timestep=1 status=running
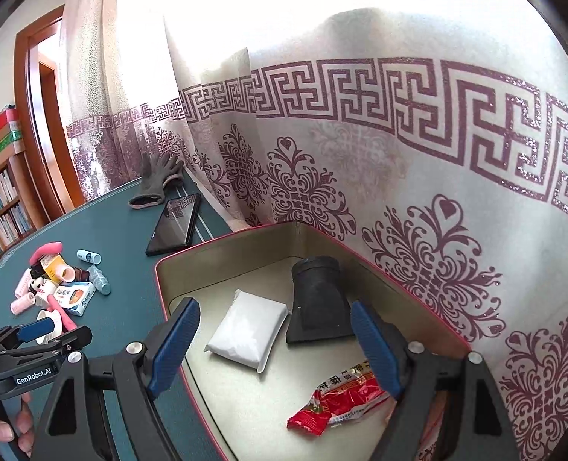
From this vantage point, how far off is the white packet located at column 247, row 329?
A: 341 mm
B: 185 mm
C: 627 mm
B
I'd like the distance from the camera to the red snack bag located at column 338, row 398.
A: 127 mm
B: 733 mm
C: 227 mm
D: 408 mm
A
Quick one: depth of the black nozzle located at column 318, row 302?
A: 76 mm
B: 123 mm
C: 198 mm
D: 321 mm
C
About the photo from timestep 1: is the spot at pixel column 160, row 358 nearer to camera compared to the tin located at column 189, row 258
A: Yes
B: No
A
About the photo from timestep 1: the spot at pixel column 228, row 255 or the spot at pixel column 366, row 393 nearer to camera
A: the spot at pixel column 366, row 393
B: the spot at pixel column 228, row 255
A
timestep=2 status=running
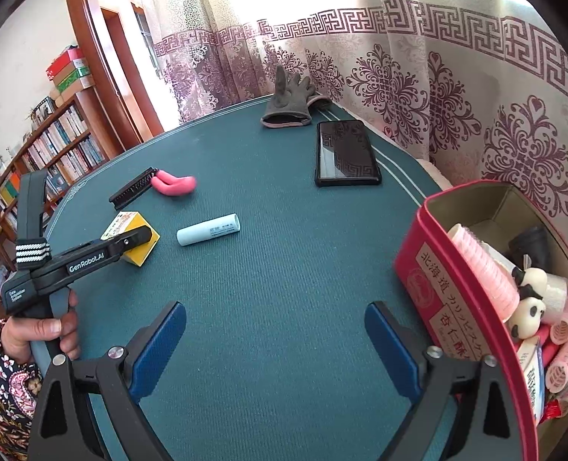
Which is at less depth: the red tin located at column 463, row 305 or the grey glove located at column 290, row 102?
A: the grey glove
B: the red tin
B
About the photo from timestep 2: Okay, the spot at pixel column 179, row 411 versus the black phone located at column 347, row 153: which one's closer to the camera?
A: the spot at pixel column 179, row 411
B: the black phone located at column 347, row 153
A
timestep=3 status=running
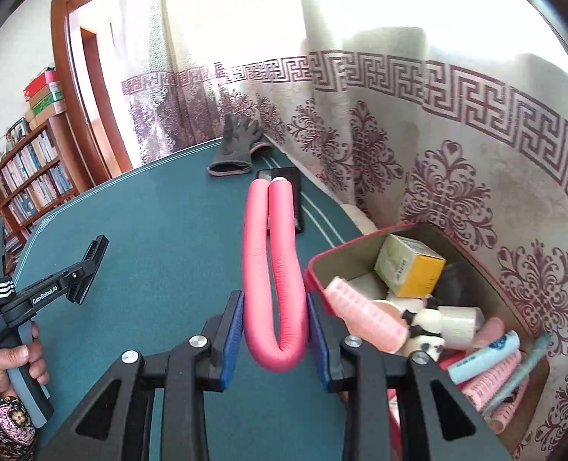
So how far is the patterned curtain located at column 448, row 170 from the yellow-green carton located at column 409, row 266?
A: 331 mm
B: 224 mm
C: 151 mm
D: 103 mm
D
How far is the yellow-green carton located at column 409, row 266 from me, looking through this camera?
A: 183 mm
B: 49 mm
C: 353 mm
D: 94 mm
A
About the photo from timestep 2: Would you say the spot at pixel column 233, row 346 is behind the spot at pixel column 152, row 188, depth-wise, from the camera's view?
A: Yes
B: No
B
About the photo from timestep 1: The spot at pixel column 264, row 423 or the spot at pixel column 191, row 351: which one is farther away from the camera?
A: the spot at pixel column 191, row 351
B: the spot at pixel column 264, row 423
A
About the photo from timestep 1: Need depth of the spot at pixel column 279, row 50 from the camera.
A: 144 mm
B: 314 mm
A
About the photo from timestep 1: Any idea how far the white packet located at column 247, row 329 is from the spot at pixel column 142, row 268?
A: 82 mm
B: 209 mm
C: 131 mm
B
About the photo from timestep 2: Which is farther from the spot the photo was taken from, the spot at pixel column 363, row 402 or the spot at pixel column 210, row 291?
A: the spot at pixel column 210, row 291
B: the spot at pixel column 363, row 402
A
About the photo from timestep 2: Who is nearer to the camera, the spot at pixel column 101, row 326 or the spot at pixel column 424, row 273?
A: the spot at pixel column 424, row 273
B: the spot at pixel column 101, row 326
A
